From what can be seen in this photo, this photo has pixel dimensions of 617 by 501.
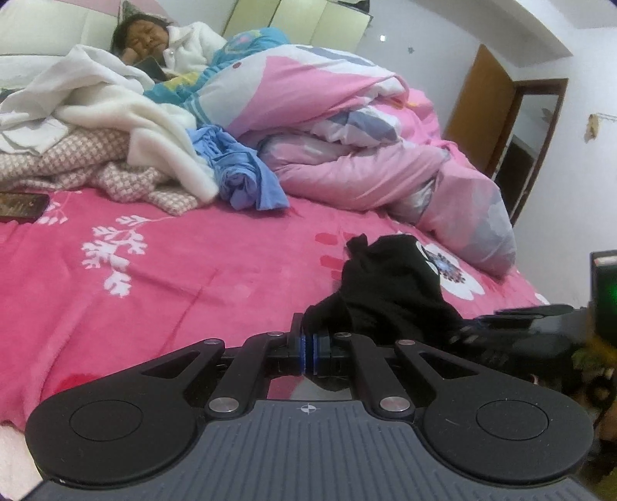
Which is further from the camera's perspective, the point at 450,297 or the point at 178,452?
the point at 450,297

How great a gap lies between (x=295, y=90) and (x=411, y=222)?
474 mm

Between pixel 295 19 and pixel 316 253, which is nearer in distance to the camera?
pixel 316 253

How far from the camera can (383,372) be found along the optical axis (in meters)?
0.077

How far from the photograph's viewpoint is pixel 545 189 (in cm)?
155.5

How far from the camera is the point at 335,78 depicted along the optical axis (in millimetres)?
590

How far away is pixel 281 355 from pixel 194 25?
1116mm

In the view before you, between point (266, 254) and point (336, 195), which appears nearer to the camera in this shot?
point (266, 254)

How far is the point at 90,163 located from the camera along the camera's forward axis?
0.316 meters

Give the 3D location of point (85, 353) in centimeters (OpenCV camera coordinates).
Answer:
(-15.4, 6.8, 14.6)

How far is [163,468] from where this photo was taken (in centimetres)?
3.7

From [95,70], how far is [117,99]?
7.4 cm

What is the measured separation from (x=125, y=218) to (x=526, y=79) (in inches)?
129.39

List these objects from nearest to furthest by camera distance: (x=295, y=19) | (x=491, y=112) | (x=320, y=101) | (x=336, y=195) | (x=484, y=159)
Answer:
(x=320, y=101), (x=336, y=195), (x=295, y=19), (x=491, y=112), (x=484, y=159)

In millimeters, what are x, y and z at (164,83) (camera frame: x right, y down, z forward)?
(-369, -433, 571)

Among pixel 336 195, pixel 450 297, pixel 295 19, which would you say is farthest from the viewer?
pixel 295 19

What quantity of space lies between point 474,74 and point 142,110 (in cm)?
256.9

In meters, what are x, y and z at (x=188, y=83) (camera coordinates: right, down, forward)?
(-0.301, -0.425, 0.581)

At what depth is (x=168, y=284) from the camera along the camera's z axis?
0.247 metres

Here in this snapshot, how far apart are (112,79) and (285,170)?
422 millimetres

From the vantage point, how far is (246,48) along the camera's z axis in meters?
0.635

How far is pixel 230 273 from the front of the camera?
308 millimetres

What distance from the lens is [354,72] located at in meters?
0.617
